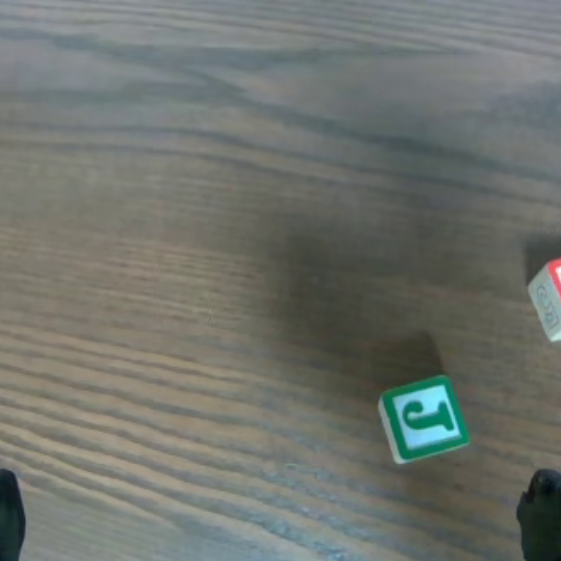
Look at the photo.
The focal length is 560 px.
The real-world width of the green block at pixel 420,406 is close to 31 mm.
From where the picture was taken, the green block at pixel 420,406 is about 234 mm away.
